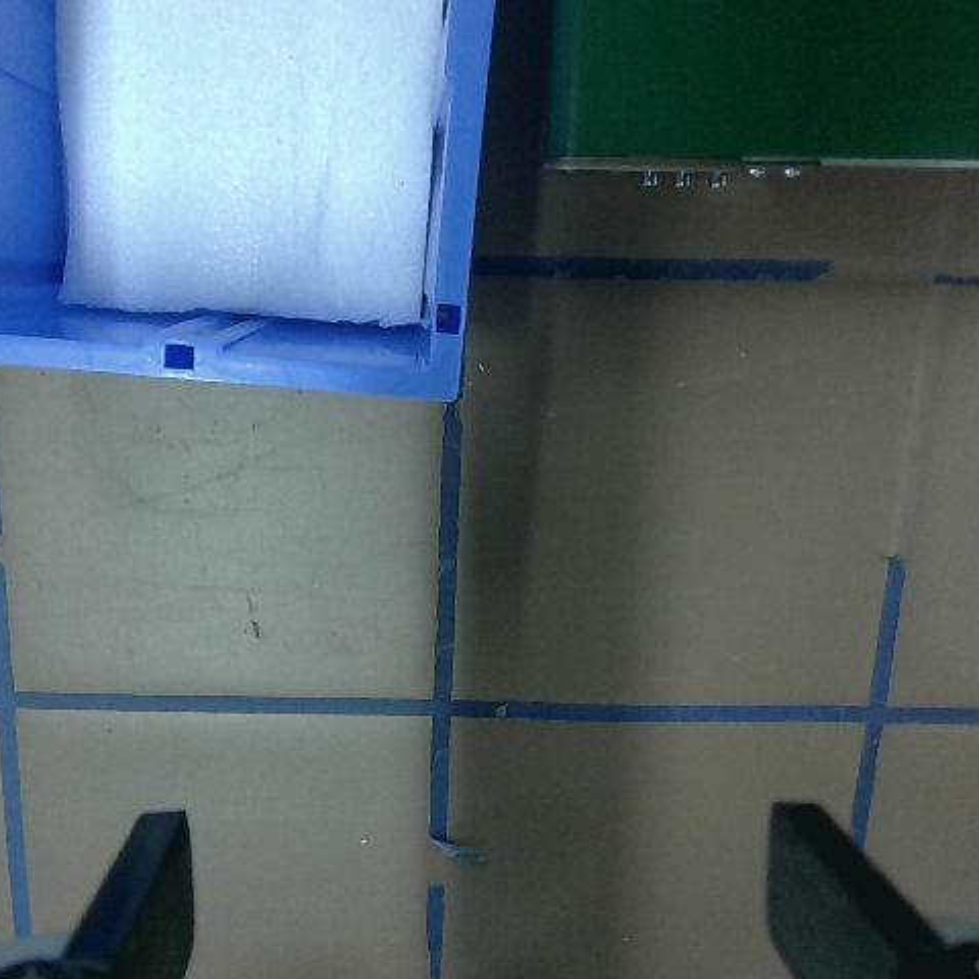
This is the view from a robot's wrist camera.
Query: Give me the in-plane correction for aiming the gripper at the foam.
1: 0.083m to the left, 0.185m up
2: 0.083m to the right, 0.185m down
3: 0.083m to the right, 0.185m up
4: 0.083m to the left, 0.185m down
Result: 1
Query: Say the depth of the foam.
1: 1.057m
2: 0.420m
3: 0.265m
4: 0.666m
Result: 2
